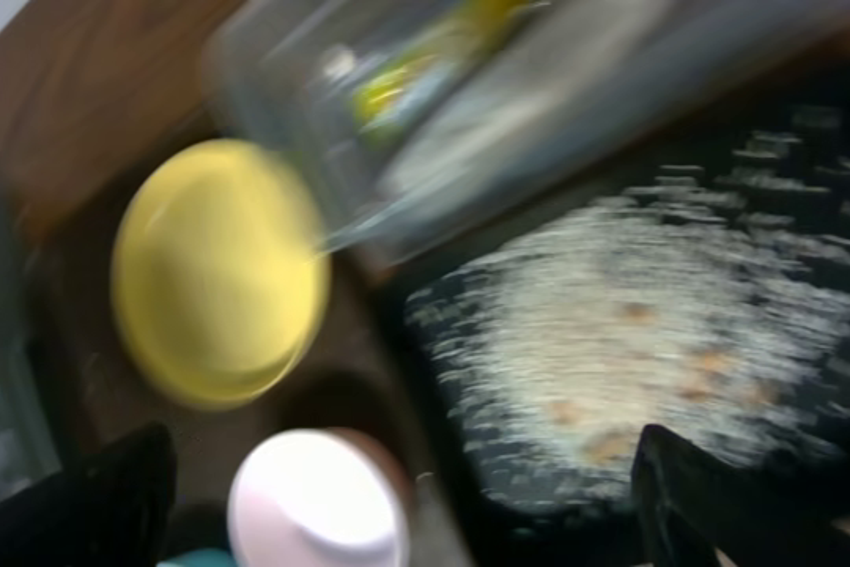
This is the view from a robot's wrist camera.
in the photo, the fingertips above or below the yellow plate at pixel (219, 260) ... below
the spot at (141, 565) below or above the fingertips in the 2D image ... below
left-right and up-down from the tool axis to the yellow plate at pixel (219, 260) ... 0.14 meters to the left / 0.07 meters down
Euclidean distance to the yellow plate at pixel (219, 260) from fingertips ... 0.32 meters
